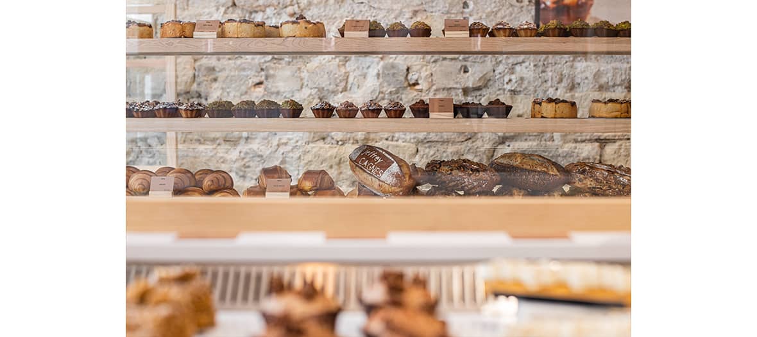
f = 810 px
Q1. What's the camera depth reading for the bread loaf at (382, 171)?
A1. 237 cm

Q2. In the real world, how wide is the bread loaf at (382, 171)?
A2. 13 cm

